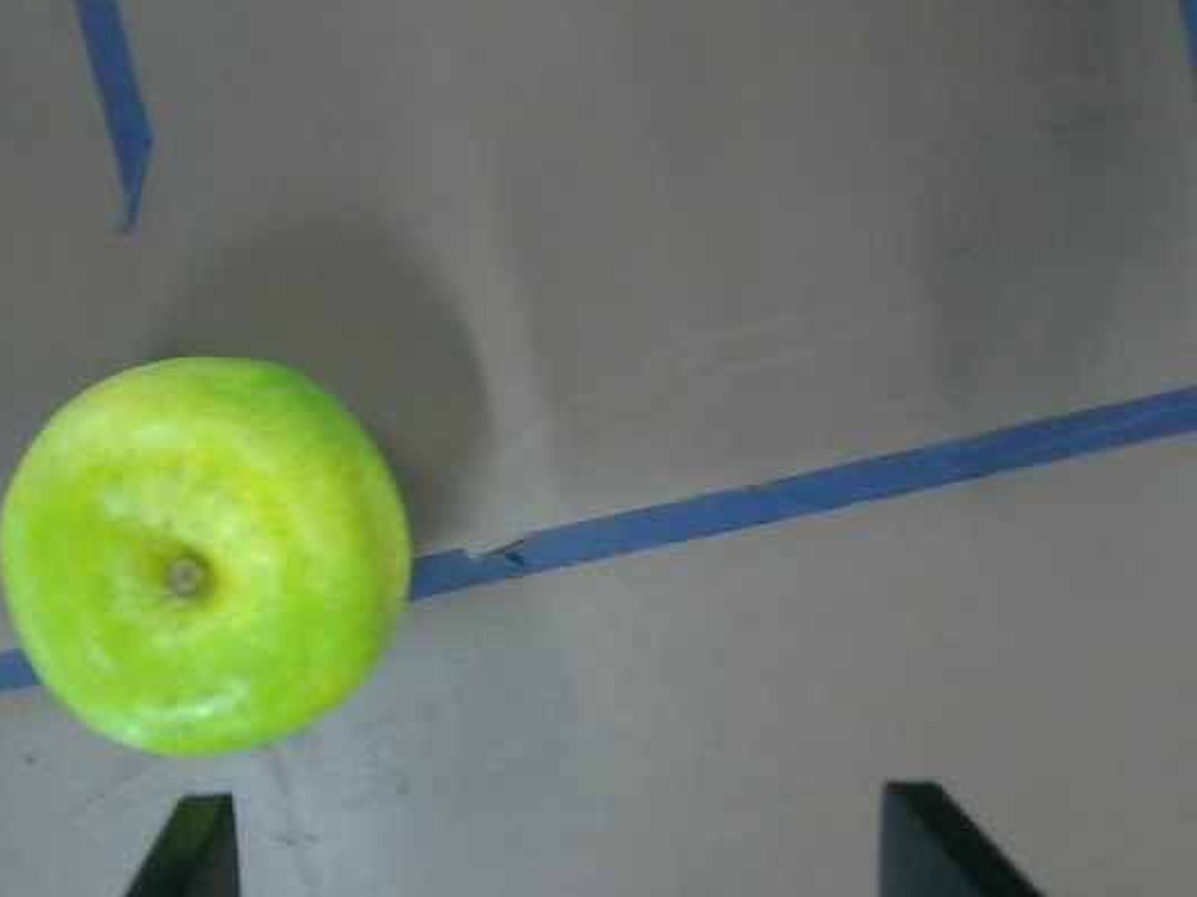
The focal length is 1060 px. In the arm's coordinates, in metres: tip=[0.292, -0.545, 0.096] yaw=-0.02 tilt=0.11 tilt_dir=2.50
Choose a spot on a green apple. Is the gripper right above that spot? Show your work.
Green apple: pixel (203, 531)
Going straight down, the gripper lands at: (559, 646)
Offset right in the image ≈ -0.066 m
Offset up in the image ≈ 0.038 m
Image right, in the arm's axes = (cos(yaw), sin(yaw)) = (cos(-0.02), sin(-0.02)) = (1.000, -0.020)
Image up, in the arm's axes = (-sin(yaw), cos(yaw)) = (0.020, 1.000)
Move = offset right × image right + offset up × image up = -0.066 × (1.000, -0.020) + 0.038 × (0.020, 1.000) = (-0.065, 0.039) m
Goal = tip + move = (0.292, -0.545) + (-0.065, 0.039) = (0.227, -0.506) m
Length of the move = √((-0.065)² + 0.039²) = 0.076 m
Lined up (within 0.02 m)? 0.076 ≥ 0.02, so no
